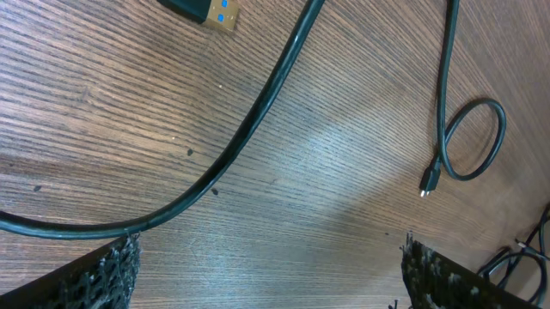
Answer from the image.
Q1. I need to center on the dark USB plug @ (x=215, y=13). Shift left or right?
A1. left

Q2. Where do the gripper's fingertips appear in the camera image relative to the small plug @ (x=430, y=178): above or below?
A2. below

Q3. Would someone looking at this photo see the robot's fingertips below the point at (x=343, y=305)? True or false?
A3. false

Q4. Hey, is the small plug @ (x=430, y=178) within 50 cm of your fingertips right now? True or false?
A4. true

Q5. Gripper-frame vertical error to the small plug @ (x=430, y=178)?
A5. down 5.5 cm

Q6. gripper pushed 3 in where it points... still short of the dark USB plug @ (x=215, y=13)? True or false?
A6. false

